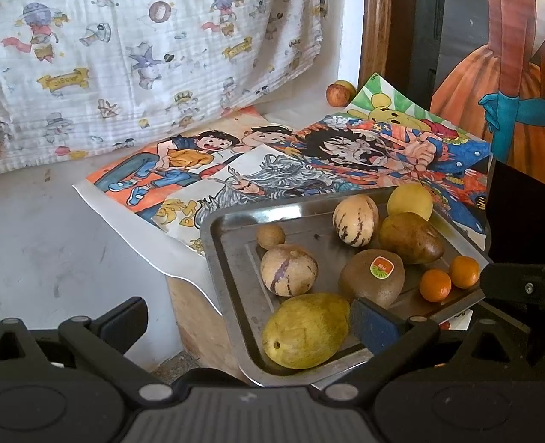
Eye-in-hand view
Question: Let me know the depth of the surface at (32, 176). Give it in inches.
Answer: 14.4 inches

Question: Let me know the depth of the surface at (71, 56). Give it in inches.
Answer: 12.5 inches

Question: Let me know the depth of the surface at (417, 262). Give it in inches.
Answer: 12.1 inches

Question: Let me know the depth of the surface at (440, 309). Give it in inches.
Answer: 10.6 inches

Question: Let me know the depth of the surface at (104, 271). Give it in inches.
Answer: 21.0 inches

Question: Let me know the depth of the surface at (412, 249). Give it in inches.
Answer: 11.8 inches

